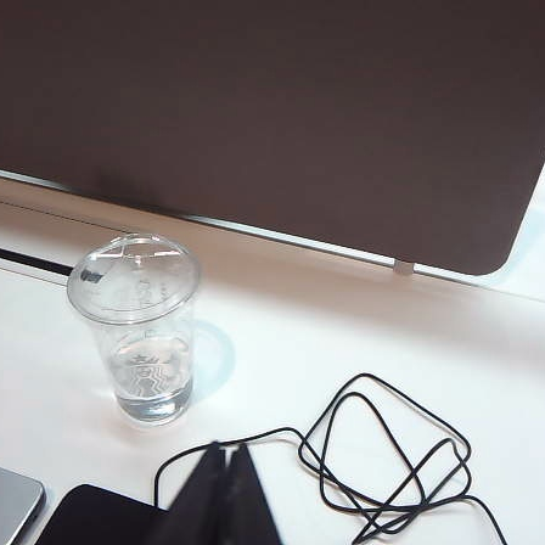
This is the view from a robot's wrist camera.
Distance from the fingertips to the round logo: 352 millimeters.
